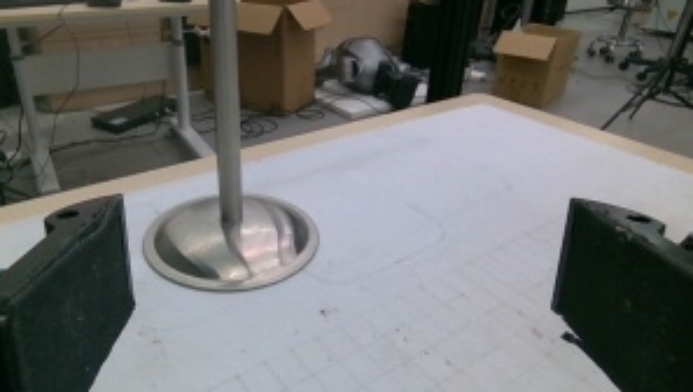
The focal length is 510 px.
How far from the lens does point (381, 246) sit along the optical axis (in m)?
0.44

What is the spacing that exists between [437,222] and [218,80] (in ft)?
0.78

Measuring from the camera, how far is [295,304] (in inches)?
14.41

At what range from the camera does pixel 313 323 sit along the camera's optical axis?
0.35m

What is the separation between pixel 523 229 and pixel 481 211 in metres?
0.04

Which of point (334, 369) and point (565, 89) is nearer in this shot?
point (334, 369)

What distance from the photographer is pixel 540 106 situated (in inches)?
111.84

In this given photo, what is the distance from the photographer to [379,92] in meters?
2.75

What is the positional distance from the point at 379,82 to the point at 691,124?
5.379ft

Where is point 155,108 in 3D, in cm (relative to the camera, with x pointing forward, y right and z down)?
(235.4, -92.2, -42.2)

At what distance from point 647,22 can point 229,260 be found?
4374 millimetres

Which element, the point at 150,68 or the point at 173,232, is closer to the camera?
the point at 173,232

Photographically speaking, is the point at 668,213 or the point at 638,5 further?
the point at 638,5

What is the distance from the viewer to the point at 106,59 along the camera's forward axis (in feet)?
6.09

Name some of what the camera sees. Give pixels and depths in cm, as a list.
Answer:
- metal stand (229, 232): 42.2 cm

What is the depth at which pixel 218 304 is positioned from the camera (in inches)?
14.13

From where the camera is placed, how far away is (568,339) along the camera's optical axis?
35.9 cm

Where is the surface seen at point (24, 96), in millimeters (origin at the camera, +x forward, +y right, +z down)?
(1716, -1168, -361)
